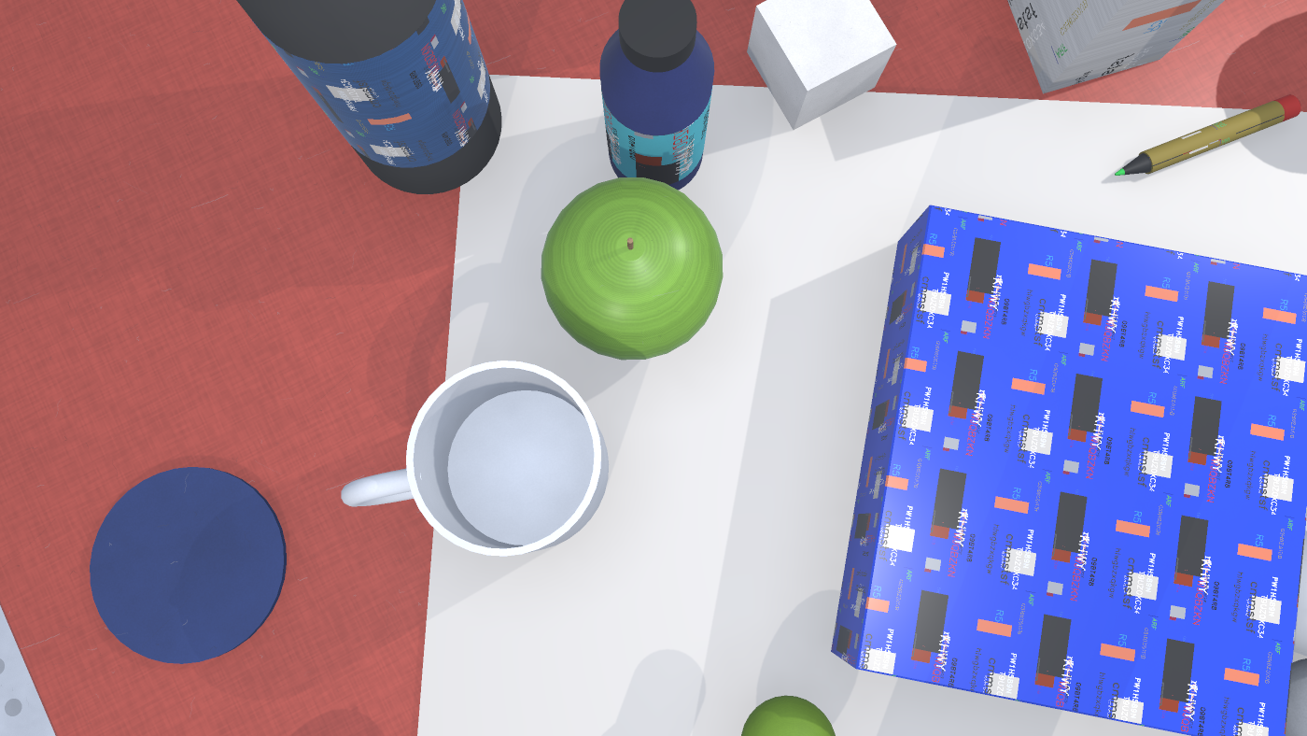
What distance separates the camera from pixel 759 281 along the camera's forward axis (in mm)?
518

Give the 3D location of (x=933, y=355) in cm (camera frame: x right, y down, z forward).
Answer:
(12.2, -0.5, 45.0)

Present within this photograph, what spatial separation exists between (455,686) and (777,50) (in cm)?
33.8

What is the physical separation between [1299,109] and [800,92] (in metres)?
0.258

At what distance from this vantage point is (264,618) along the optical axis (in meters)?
0.492

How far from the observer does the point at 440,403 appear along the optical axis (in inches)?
17.34

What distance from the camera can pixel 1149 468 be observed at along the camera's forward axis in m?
0.443

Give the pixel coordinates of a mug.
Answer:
(498, 461)

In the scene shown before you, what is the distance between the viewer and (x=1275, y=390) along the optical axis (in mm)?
448

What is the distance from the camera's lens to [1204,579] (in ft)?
1.429

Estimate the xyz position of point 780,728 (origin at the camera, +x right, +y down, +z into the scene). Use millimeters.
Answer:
(55, 156, 448)

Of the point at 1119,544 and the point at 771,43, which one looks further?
the point at 771,43

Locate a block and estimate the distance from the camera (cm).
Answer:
(818,53), 48.5 cm

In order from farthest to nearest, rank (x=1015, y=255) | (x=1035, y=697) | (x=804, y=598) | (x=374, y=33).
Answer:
(x=804, y=598)
(x=1015, y=255)
(x=1035, y=697)
(x=374, y=33)

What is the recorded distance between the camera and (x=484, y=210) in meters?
0.523

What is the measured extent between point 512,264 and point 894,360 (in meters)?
0.193

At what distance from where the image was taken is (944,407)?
44.6 centimetres

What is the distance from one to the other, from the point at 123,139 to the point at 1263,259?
583 mm

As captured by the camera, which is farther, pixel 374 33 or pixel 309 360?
pixel 309 360
